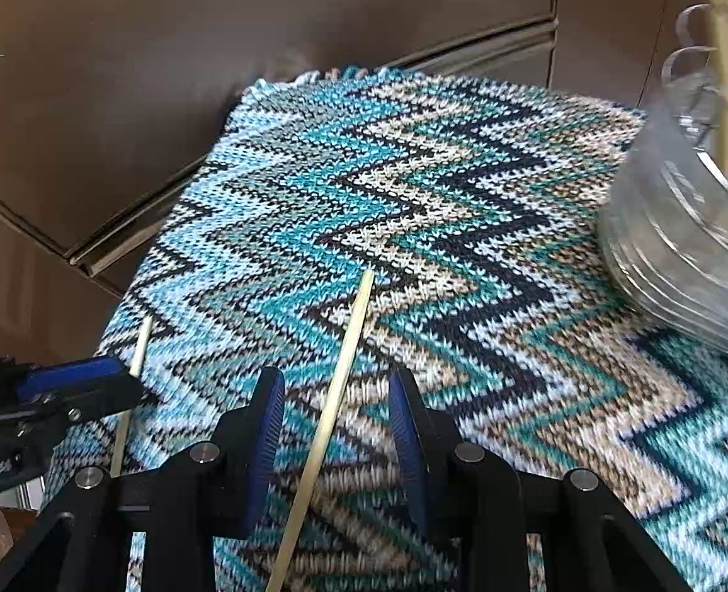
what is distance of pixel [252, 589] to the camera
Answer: 131 millimetres.
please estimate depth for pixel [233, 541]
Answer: 142 millimetres.
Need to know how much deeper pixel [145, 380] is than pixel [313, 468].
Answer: 35 millimetres.
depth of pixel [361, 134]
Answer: 216 millimetres.
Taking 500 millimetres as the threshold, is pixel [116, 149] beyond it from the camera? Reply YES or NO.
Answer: NO.
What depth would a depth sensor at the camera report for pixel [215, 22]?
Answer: 203 millimetres.
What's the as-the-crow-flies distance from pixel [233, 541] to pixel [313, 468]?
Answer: 55 millimetres.
